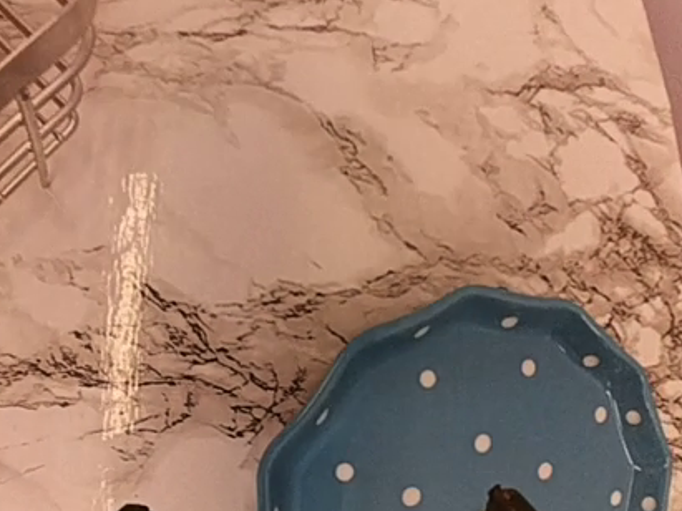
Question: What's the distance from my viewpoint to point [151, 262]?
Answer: 20.8 cm.

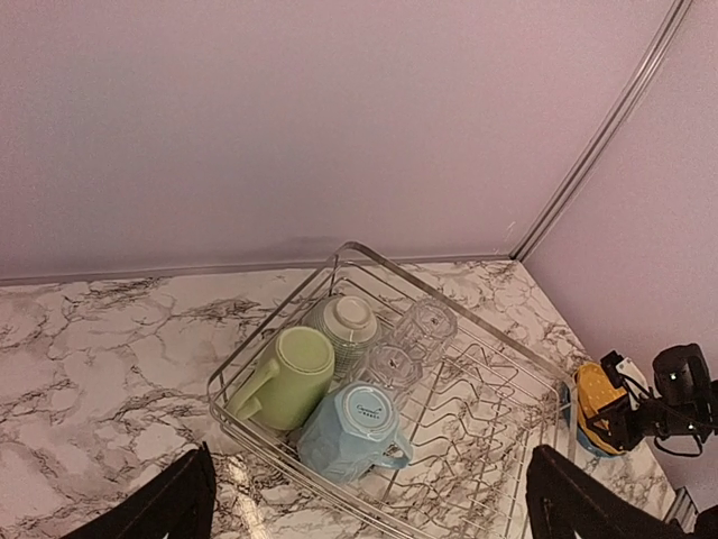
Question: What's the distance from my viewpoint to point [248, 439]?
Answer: 38.6 cm.

